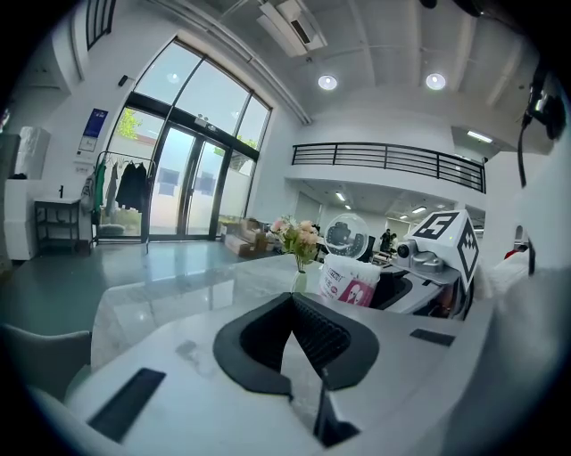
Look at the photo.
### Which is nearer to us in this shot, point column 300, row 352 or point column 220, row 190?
point column 300, row 352

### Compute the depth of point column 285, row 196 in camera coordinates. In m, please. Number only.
4.87

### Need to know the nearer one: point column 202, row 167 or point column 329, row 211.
point column 202, row 167

